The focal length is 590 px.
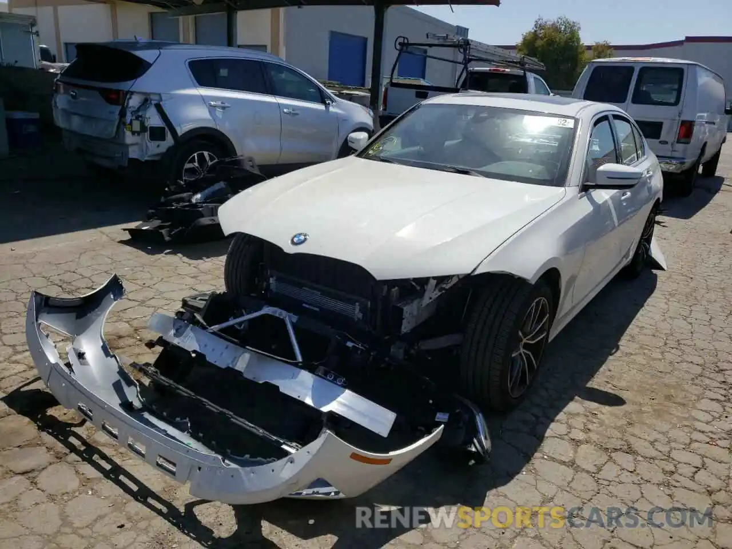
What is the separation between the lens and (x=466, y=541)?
2543 mm

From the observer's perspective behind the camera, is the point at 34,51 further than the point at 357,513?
Yes

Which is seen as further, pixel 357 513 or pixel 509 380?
pixel 509 380

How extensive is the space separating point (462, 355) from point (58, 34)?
29237mm

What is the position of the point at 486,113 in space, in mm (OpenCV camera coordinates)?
(888, -1182, 4312)

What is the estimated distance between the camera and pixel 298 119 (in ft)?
26.1

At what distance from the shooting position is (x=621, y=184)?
371cm

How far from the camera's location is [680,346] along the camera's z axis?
4.61 m

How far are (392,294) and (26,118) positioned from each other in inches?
376

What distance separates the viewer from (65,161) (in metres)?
9.49

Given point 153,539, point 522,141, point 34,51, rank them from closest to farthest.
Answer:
1. point 153,539
2. point 522,141
3. point 34,51

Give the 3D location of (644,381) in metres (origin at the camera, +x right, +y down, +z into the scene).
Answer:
(1.90, 0.73, 4.01)

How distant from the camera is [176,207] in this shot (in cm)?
595

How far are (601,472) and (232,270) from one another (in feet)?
7.99

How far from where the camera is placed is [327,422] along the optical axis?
2.52 meters

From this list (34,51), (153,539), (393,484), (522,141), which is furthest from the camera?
(34,51)

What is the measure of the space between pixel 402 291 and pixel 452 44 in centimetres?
968

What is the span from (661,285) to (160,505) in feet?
17.3

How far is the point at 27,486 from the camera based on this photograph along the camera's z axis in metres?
2.67

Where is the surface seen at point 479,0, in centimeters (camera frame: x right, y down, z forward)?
(192, -463, 994)

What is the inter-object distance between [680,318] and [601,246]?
172 centimetres

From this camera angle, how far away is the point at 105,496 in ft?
8.66

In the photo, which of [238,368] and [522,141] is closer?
[238,368]
